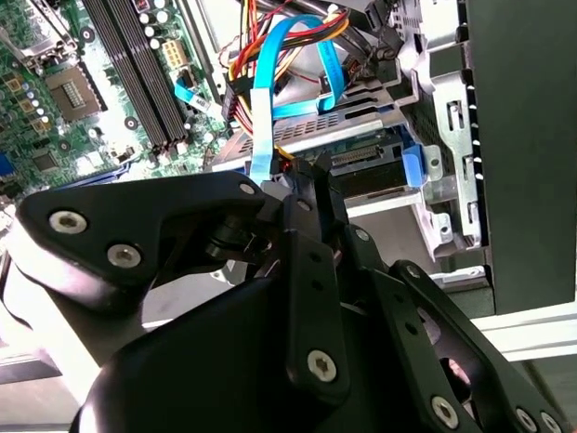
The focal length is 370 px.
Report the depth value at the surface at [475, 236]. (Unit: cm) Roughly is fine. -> About 17 cm
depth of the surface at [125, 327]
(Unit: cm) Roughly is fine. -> About 7 cm
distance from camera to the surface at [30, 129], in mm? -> About 331 mm
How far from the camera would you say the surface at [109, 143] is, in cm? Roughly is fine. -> About 33 cm
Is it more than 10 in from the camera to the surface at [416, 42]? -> Nope
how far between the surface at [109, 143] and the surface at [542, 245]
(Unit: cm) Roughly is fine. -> About 33 cm
